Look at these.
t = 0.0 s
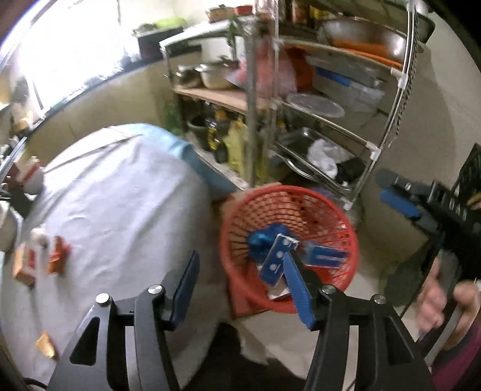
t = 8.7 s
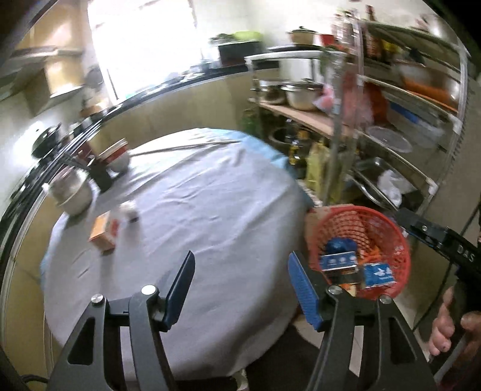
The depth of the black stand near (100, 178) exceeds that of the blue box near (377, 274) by 21.9 cm.
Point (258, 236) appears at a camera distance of 30.7 cm.
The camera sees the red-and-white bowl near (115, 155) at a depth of 52.5 cm.
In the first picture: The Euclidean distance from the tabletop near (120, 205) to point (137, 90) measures 141.2 cm.
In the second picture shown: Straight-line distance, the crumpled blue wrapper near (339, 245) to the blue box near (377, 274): 11.5 cm.
